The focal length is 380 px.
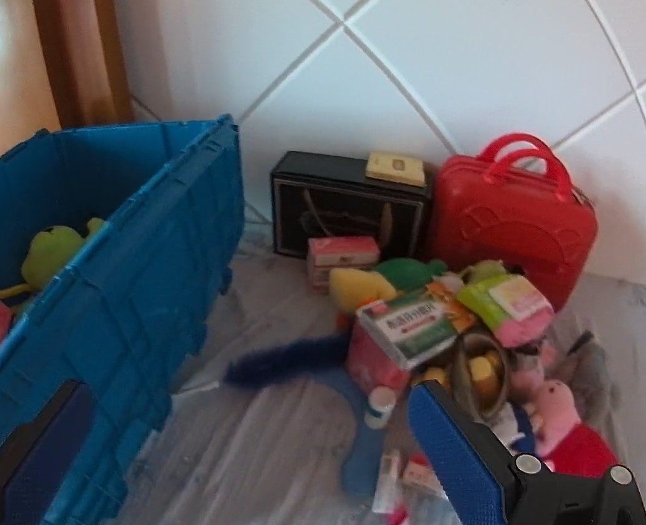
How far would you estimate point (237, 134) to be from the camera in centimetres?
53.5

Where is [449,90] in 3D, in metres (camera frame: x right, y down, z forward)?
(0.242, -0.307, 0.624)

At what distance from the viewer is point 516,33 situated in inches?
20.76

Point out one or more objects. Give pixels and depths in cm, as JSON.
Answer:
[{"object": "white padded headboard", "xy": [415, 3], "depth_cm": 53.7}, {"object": "yellow plush", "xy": [359, 285], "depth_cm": 55.6}, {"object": "pink pig plush", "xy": [557, 406], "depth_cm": 40.0}, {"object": "black box", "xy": [346, 207], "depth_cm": 65.9}, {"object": "red toy suitcase", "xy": [514, 214], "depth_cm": 54.4}, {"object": "blue duster", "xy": [284, 362], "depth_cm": 53.2}]

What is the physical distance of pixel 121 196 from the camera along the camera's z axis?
0.64 meters

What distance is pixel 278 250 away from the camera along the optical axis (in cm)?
76.4

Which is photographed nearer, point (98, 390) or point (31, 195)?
point (98, 390)

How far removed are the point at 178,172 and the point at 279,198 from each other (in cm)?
30.2

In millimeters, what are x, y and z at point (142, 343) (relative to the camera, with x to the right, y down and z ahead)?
(-170, 78, 331)

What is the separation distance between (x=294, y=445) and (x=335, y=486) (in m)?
0.08

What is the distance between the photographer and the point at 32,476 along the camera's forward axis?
58 millimetres

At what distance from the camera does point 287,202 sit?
0.69 meters

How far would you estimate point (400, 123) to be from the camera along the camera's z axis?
681 mm

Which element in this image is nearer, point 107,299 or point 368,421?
point 107,299

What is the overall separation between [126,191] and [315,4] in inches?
19.24

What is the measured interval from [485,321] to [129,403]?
41.7 cm

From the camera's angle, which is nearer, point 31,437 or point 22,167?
point 31,437

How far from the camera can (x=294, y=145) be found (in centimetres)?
74.8
